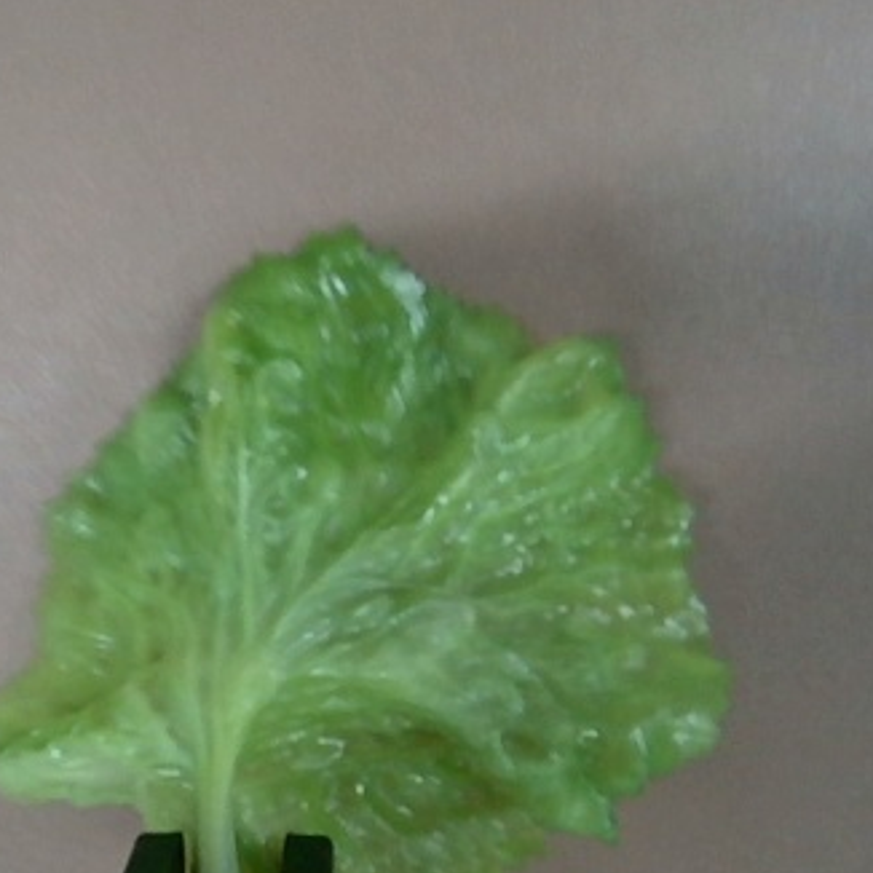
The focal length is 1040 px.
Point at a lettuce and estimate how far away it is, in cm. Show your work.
Location: (373, 603)
Opposite edges: (116, 437), (514, 868)
Apparent size = sqrt((514 - 116)**2 + (868 - 437)**2) = 587 px
Physical size ~ 10.5 cm
Depth = focal length * physical size / apparent size = 1040 * 10.5 / 587 = 18.6 cm
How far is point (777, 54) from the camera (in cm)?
17.8
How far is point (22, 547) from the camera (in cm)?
19.9
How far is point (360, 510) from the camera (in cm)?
17.3
